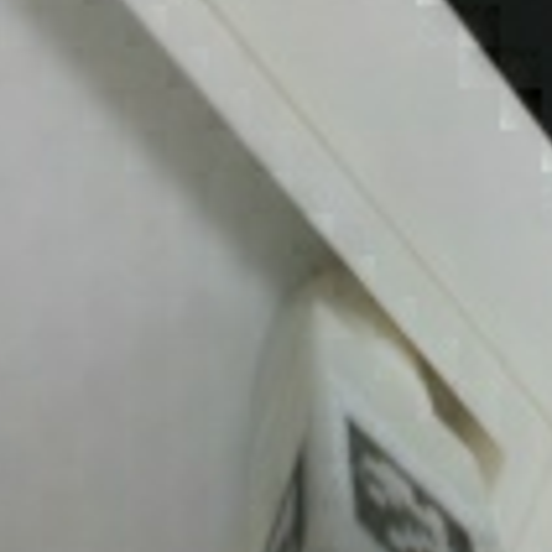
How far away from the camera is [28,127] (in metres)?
0.16

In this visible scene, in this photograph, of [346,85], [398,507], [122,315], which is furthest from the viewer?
[122,315]

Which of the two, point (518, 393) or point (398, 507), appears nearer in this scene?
point (398, 507)

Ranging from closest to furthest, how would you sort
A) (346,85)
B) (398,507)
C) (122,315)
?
(398,507), (346,85), (122,315)

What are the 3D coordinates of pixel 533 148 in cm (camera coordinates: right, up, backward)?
(4.1, 1.2, -12.8)

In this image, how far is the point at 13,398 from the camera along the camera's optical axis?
0.541 ft

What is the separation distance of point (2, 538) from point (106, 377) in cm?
2.8

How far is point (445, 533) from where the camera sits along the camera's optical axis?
10.7 cm

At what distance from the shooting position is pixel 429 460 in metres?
0.12

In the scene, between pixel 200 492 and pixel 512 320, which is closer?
pixel 512 320

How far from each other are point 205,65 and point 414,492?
0.05 m

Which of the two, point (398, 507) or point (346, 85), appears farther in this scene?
point (346, 85)

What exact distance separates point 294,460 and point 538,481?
0.161 feet

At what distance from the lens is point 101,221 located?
160 mm

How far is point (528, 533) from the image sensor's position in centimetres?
13.7

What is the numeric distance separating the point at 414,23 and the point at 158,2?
38mm

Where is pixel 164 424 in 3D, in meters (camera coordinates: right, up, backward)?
(-0.022, -0.016, -0.165)

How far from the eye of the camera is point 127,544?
0.553 ft

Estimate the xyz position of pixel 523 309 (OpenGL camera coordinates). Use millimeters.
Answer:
(41, -3, -132)

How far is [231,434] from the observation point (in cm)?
16.5

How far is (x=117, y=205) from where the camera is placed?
15.9cm

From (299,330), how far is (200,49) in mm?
32
